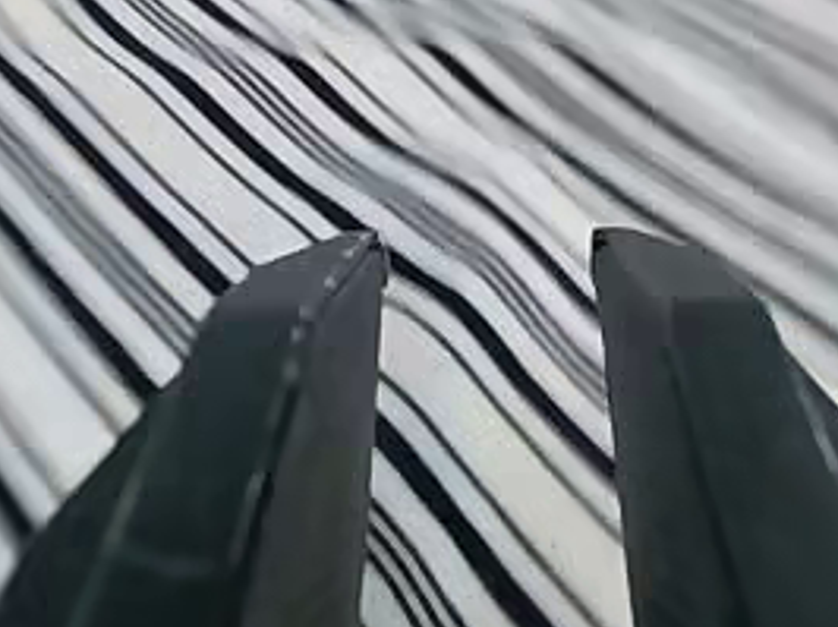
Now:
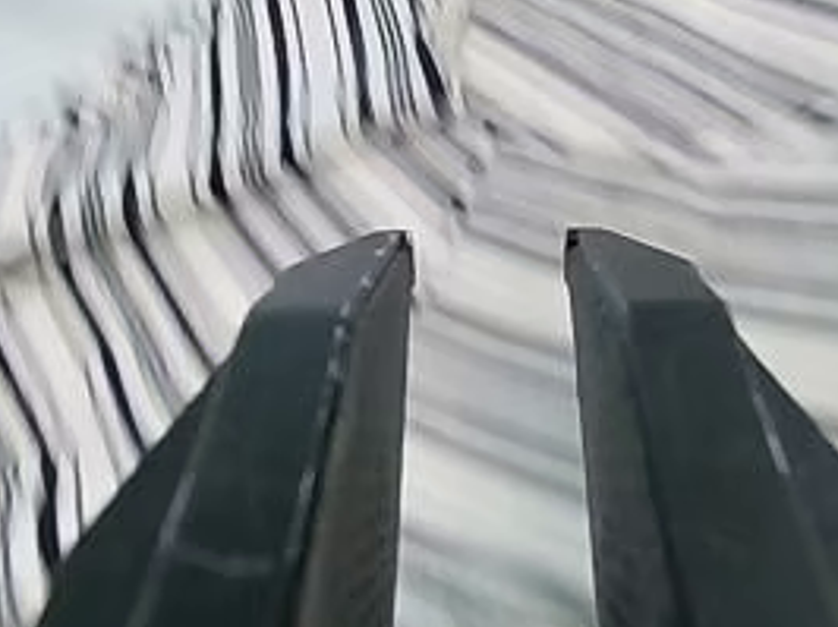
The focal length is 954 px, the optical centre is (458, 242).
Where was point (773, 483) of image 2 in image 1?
on the gripper
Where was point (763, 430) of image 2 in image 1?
on the gripper
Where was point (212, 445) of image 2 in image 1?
on the gripper
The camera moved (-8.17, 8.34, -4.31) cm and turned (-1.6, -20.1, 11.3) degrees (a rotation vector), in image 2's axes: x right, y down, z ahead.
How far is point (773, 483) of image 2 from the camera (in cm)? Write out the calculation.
In image 1: it moves with the camera, so can't triangulate
Depth by eye ≈ 6.1 cm
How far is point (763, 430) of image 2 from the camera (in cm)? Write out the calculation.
In image 1: it moves with the camera, so can't triangulate
Depth by eye ≈ 6.5 cm
